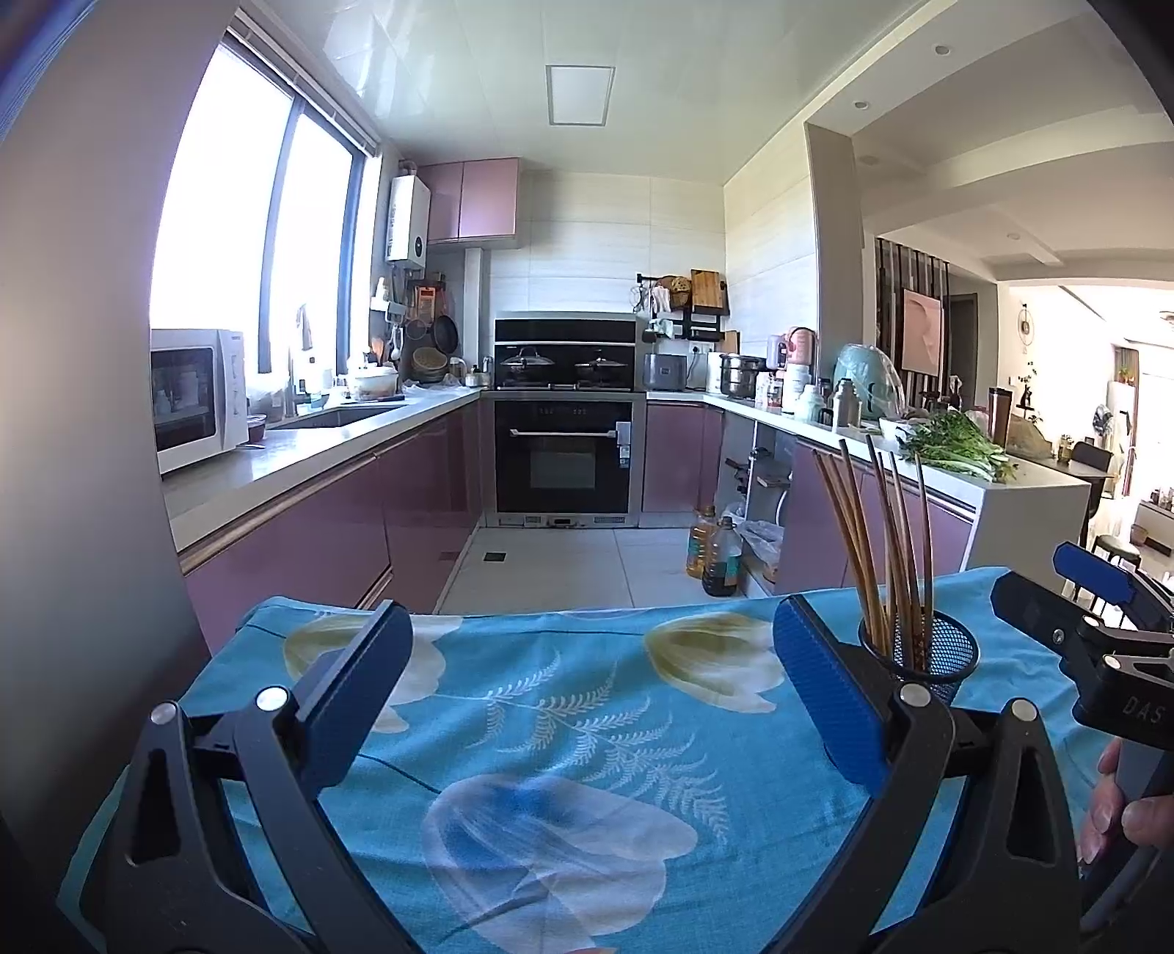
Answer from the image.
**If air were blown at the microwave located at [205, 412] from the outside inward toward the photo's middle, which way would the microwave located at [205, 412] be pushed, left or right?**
right

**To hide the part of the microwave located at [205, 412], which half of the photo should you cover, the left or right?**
left

